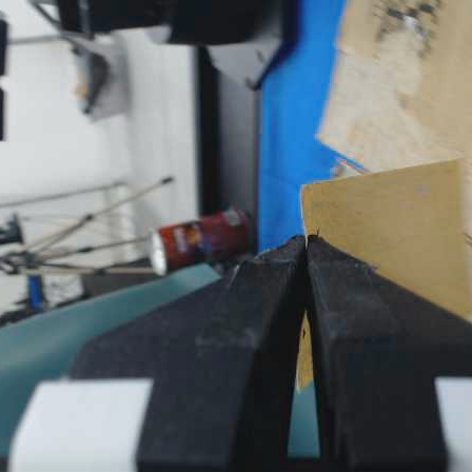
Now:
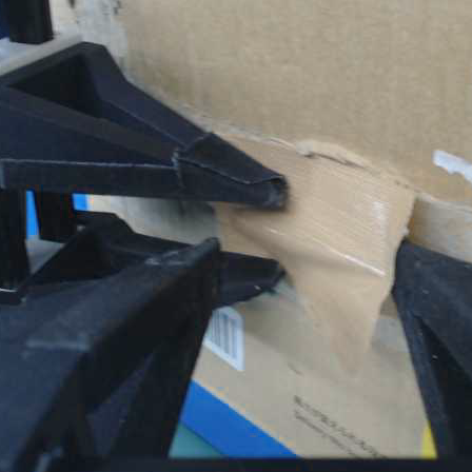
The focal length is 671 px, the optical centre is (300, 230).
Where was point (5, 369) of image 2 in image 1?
on the gripper
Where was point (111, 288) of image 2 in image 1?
on the gripper
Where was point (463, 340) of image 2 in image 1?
on the gripper
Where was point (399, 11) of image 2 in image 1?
out of view
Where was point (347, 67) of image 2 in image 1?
out of view
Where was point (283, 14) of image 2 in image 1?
out of view
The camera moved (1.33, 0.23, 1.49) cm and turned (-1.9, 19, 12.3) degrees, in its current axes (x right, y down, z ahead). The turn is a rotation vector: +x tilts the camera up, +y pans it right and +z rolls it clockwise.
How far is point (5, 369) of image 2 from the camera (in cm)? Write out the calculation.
Same point in image 1: it moves with the camera, so can't triangulate
Depth by eye ≈ 7.3 cm
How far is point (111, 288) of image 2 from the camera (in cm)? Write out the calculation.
Same point in image 1: it moves with the camera, so can't triangulate
Depth by eye ≈ 10.4 cm
